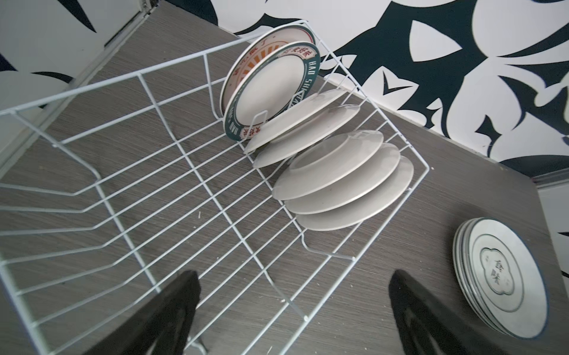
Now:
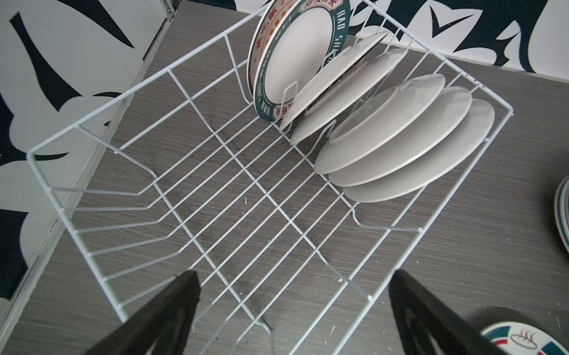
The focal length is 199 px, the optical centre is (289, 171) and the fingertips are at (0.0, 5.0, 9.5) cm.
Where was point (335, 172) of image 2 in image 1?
[291, 199]
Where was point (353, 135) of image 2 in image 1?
[311, 169]
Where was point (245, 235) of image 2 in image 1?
[194, 250]
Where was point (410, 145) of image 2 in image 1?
[354, 186]
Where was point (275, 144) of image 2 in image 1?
[238, 162]
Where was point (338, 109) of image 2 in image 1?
[302, 145]
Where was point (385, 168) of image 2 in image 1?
[332, 202]
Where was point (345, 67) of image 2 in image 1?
[312, 111]
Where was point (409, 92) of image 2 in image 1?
[358, 141]
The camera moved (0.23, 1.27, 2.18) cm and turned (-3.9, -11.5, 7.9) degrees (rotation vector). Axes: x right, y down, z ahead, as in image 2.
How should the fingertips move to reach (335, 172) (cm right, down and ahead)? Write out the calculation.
Match in image 1: (291, 199)
Lens distortion: small, but non-square pixels can throw off triangulation
Depth ≈ 23.3 cm
Right of the camera = (x - centre x) * depth / focal length = (335 - 289) * 23.3 / 199 = 5.4 cm
Down from the camera = (y - centre y) * depth / focal length = (172 - 171) * 23.3 / 199 = 0.1 cm
From the fingertips = (right, down, depth) - fingertips = (5.4, 0.1, 23.3) - (0.0, 5.0, 9.5) = (5.4, -4.9, 13.8) cm
If I closed now, would that point be between the fingertips? no
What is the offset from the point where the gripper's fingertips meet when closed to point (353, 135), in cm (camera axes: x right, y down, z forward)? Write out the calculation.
Match in image 1: (311, 169)
Lens distortion: small, but non-square pixels can throw off triangulation
Depth ≈ 21.7 cm
Right of the camera ≈ 7.0 cm
Down from the camera ≈ -3.7 cm
From the fingertips = (right, down, depth) - fingertips = (7.0, -3.7, 21.7) - (0.0, 5.0, 9.5) = (7.0, -8.7, 12.2) cm
If I closed now, would that point be between the fingertips? no
